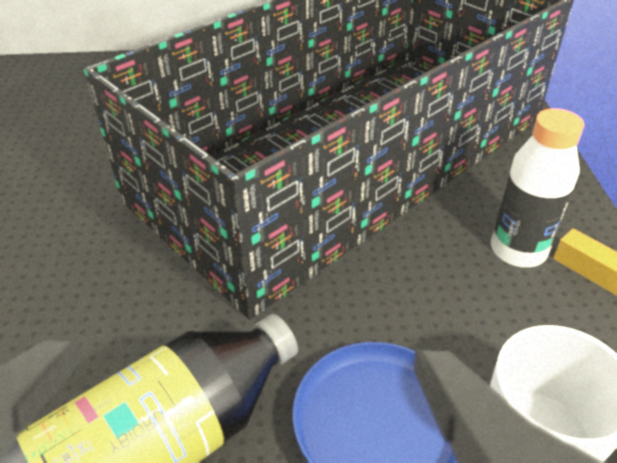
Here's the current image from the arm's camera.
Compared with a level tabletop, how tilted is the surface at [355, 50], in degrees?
90 deg
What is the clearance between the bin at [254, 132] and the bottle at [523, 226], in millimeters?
68mm
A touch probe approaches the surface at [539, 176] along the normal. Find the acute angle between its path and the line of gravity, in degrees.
69 deg
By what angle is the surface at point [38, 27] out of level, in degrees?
90 deg
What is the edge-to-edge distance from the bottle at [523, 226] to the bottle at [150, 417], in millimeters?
193mm
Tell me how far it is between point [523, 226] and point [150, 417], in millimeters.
293mm
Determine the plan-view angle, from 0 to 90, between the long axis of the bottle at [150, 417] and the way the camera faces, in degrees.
50 deg
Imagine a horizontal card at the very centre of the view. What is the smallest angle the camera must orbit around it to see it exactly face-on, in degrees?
47 deg
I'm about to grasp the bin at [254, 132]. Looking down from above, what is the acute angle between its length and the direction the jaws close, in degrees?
43 deg
